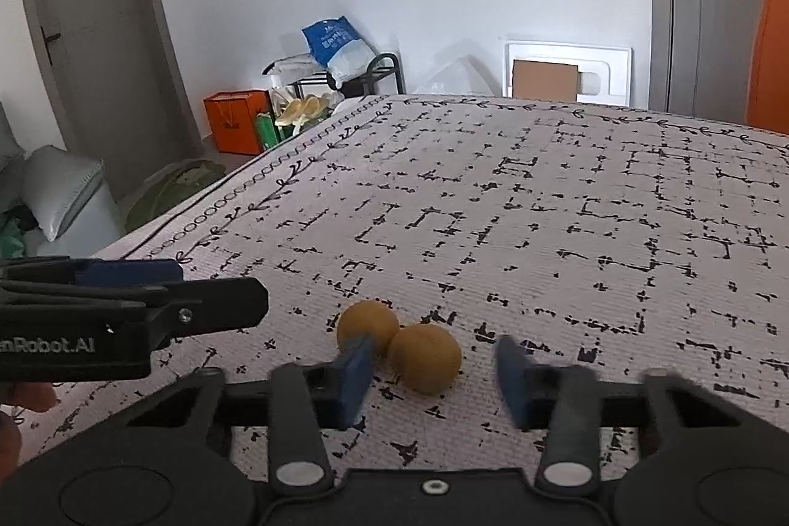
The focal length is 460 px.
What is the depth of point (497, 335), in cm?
19.0
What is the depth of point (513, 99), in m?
0.43
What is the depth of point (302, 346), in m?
0.20
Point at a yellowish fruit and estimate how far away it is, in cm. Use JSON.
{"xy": [423, 353], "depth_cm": 16.4}
